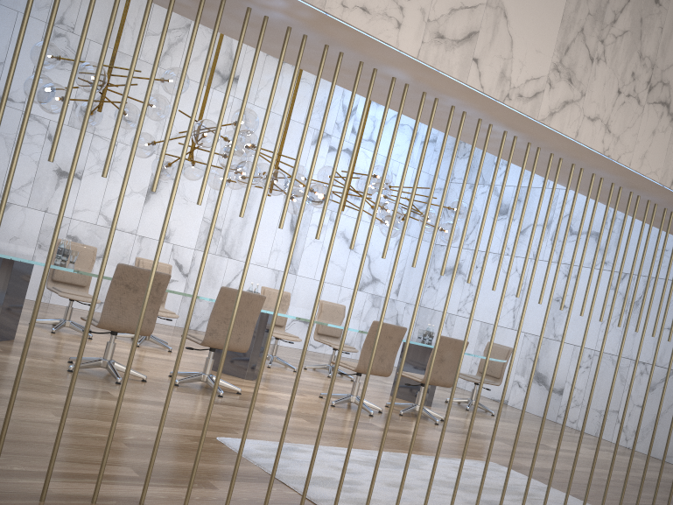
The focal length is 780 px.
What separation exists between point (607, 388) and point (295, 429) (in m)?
6.83

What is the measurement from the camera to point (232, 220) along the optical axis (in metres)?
12.5

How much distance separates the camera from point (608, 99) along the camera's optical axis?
5027 mm

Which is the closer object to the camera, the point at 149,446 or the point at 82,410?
the point at 149,446

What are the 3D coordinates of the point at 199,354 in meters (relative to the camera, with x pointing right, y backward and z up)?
(-1.70, -9.58, -1.27)

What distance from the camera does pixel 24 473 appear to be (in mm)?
3734

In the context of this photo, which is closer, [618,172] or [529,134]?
[529,134]

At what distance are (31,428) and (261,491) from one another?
4.62ft

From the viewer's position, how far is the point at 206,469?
461 centimetres

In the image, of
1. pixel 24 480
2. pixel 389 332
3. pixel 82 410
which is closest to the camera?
pixel 24 480

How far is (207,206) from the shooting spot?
12.3 meters

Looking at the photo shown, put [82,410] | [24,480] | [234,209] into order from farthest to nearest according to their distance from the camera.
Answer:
[234,209] > [82,410] > [24,480]

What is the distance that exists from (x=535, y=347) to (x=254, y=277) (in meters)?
4.79

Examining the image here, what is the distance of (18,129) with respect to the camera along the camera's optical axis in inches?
413

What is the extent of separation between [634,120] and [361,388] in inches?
237

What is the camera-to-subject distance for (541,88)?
464cm

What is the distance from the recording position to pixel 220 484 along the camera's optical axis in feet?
14.4

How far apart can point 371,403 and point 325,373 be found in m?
2.54

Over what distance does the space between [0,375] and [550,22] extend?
4.52 meters

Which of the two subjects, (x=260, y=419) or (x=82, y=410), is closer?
(x=82, y=410)

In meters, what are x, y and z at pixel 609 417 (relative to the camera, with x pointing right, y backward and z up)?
(4.04, -11.53, -2.45)

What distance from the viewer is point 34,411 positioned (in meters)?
4.92

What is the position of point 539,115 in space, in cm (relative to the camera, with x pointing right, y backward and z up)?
(121, -466, 82)
